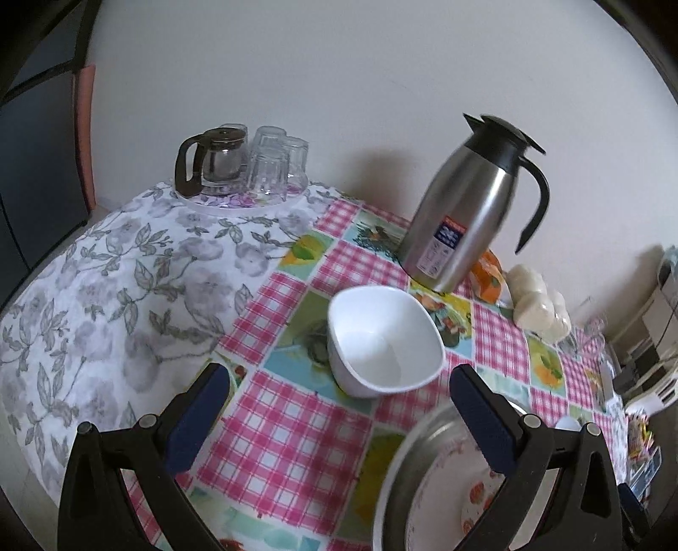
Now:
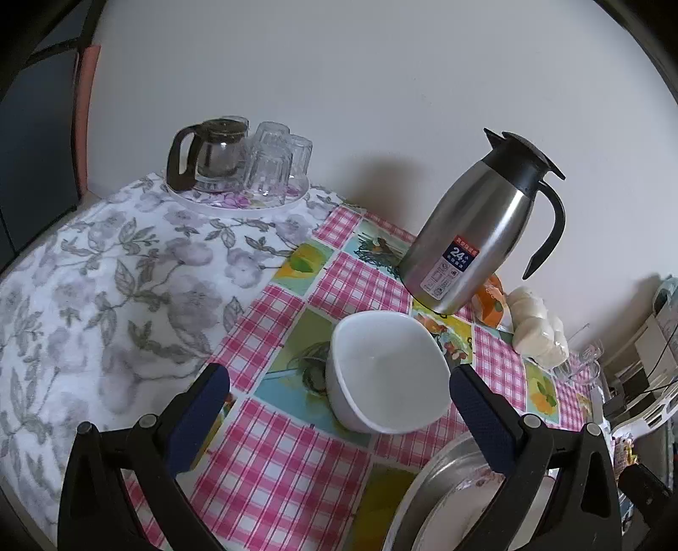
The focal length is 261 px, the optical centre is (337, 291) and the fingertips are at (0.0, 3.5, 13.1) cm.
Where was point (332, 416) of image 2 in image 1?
[334, 384]
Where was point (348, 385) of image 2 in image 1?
[347, 355]
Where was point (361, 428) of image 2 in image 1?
[361, 394]
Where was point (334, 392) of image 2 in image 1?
[334, 362]
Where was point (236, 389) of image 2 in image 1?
[247, 363]
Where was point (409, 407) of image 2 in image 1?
[406, 374]
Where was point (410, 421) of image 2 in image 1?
[406, 383]
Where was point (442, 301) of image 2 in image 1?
[439, 279]
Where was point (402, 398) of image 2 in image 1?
[401, 368]
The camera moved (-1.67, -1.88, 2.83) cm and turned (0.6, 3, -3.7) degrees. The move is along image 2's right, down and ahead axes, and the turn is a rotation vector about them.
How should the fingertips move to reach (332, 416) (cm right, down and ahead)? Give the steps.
In image 1: (334, 384)
Lens distortion: too large to triangulate
Estimated depth ≈ 21.5 cm
Right of the camera ≈ -0.5 cm
Down from the camera ≈ 11.3 cm
Offset = (right, down, depth) − fingertips = (-0.5, 11.3, 21.5) − (0.0, 3.5, 13.1) = (-0.5, 7.8, 8.4) cm
Would closing now pinch that exact spot? no
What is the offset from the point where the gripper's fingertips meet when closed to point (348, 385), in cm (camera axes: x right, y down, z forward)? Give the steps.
In image 1: (347, 355)
Lens distortion: too large to triangulate
Estimated depth ≈ 24.1 cm
Right of the camera ≈ 1.0 cm
Down from the camera ≈ 9.1 cm
Offset = (right, down, depth) − fingertips = (1.0, 9.1, 24.1) − (0.0, 3.5, 13.1) = (1.0, 5.6, 11.0) cm
Would closing now pinch that exact spot? no
